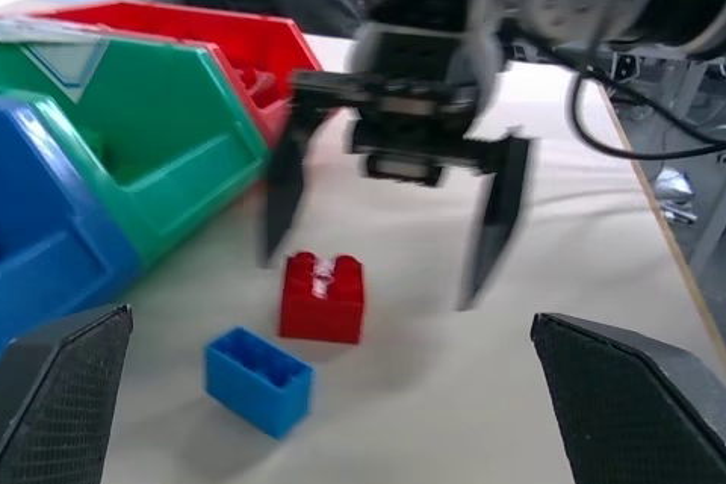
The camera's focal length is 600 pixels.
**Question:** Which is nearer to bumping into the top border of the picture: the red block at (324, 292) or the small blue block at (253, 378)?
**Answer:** the red block

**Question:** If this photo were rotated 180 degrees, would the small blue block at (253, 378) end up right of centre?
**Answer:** yes

